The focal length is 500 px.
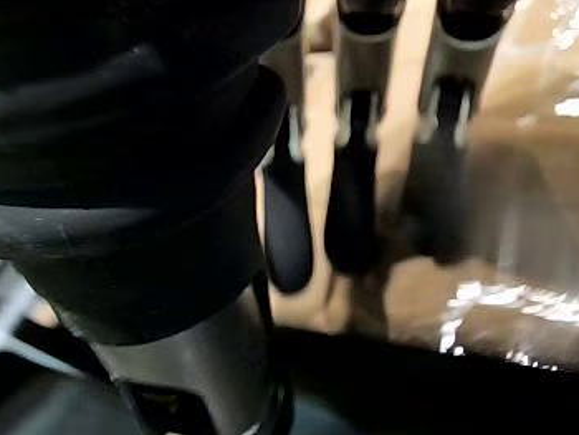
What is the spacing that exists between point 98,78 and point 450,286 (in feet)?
0.299

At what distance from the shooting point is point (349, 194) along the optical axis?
0.177m

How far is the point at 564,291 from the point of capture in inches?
3.91

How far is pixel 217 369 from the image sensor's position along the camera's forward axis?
0.100 meters

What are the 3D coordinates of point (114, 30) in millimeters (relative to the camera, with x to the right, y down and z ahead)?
(-19, -20, 53)

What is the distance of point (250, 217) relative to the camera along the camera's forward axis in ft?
0.303

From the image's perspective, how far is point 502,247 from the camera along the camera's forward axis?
11.1 cm

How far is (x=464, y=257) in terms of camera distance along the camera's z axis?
0.117 m

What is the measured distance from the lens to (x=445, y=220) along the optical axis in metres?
0.127

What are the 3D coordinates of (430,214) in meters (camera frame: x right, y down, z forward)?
(0.038, -0.001, 0.134)

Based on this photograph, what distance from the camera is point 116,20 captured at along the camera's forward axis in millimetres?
52

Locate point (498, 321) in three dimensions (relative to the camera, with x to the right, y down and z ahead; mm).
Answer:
(43, 21, 105)

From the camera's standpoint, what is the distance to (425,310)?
0.120 m
